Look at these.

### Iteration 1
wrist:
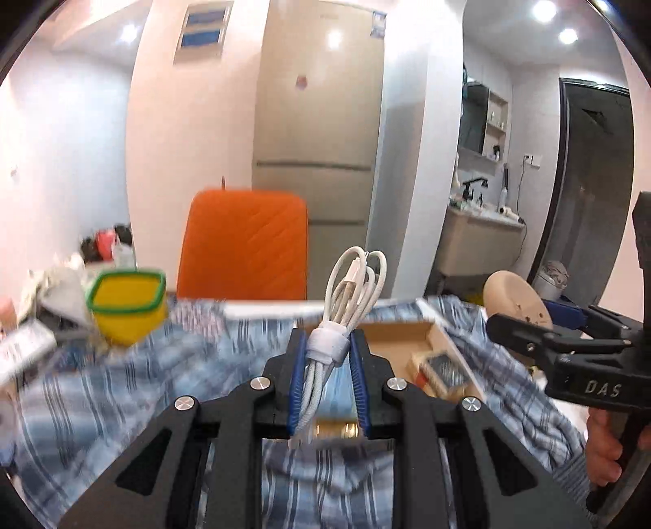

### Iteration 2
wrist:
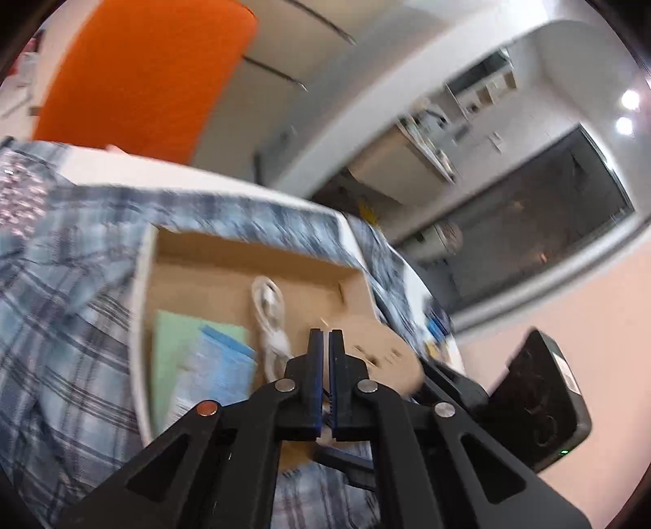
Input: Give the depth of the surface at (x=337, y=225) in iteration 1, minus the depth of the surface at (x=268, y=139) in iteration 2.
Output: -26.5 centimetres
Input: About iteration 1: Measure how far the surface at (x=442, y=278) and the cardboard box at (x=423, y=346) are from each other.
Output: 172.3 centimetres
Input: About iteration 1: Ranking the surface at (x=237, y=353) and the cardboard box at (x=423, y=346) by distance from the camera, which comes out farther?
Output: the cardboard box at (x=423, y=346)
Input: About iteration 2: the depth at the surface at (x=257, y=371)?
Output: 20.2 centimetres
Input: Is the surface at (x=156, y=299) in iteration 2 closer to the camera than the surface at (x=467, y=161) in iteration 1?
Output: yep
